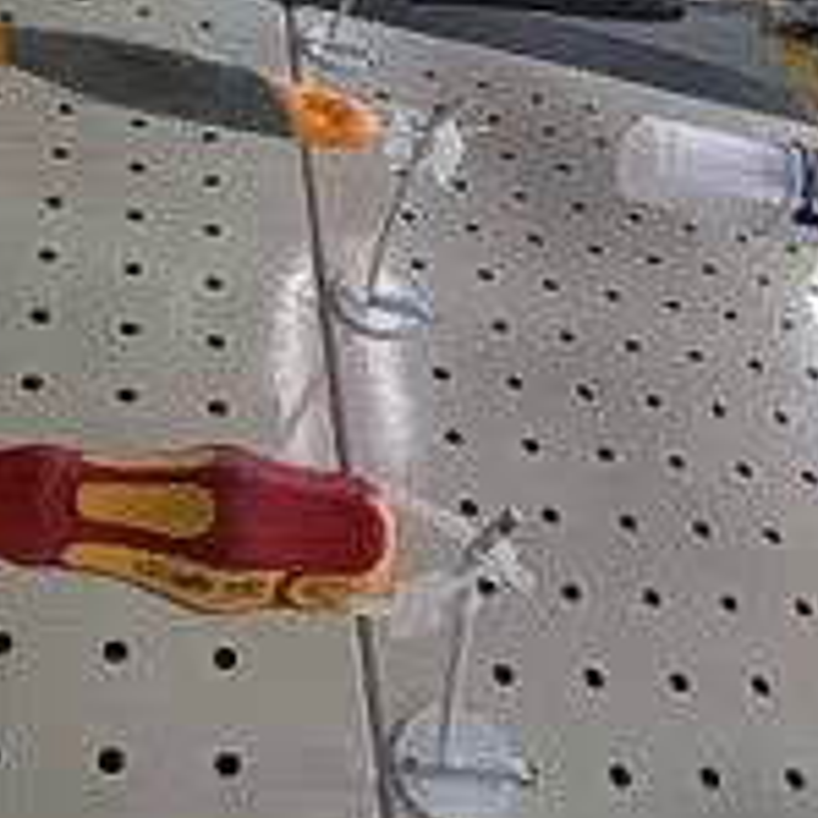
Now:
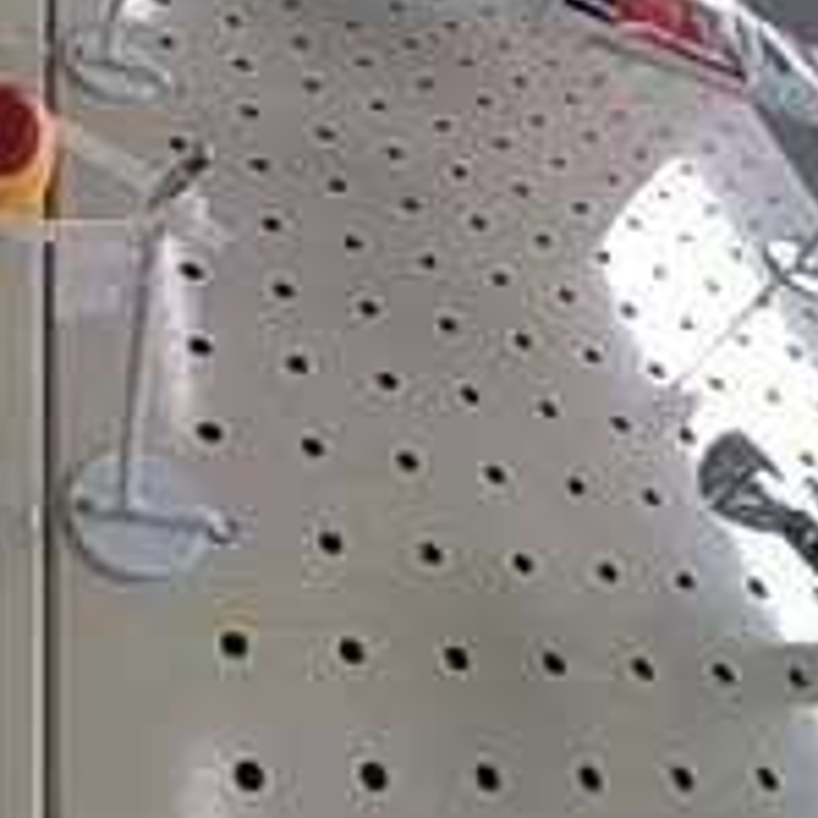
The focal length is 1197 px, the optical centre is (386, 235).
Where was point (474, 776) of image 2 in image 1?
out of view
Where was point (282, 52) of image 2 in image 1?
[520, 253]
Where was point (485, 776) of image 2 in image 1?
out of view
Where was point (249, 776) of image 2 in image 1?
out of view
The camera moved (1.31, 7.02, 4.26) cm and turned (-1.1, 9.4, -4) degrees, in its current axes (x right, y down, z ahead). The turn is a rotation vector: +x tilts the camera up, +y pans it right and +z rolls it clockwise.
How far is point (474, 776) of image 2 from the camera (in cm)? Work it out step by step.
Match in image 1: out of view, so can't triangulate
Depth by eye ~ 26.5 cm
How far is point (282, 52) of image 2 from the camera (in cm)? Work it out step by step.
Match in image 1: (520, 253)
Lens distortion: small
Without the rotation = (520, 253) rotated by (1.1, -9.4, 4) degrees = (322, 232)
Shift in y = 232 - 52 = 180 px
Pixels from centre = 232 - 235 = -3 px
Depth = (focal length * move down - pixels from centre * move ahead) / shift = (1197 * 7.02 - (-3) * 4.26) / 180 = (8402.94 - (-12.78)) / 180 = 8415.72 / 180 = 46.8 cm
